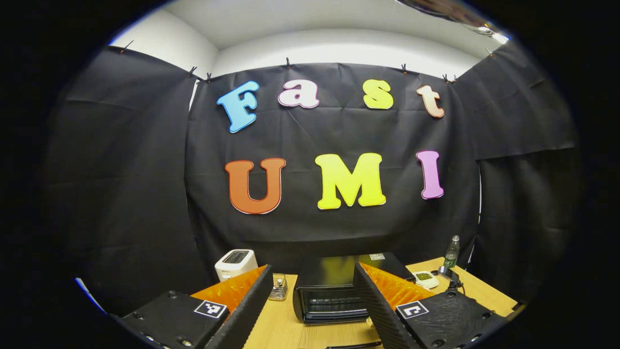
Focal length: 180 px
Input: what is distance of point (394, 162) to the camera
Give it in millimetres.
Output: 824 mm
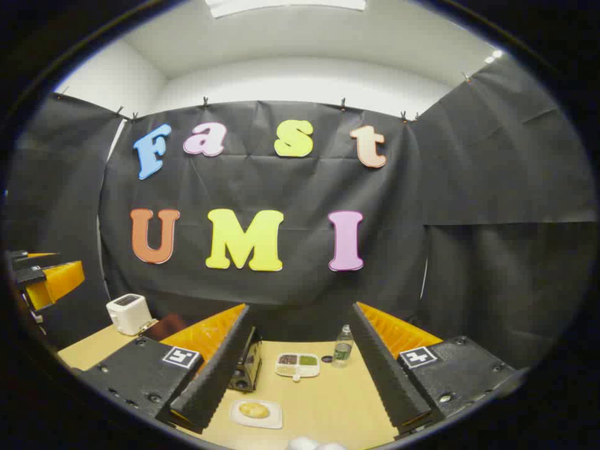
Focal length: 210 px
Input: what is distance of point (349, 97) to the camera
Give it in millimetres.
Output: 954 mm
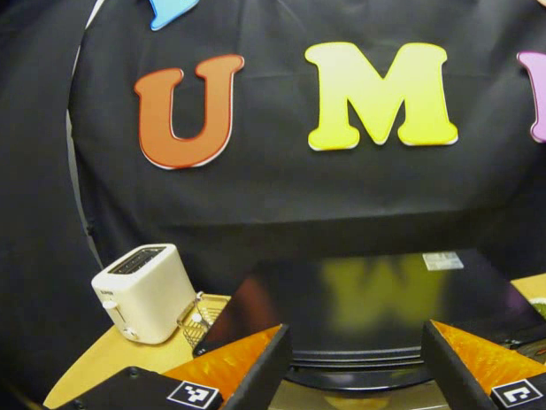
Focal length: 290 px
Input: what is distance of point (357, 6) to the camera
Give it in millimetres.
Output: 484 mm
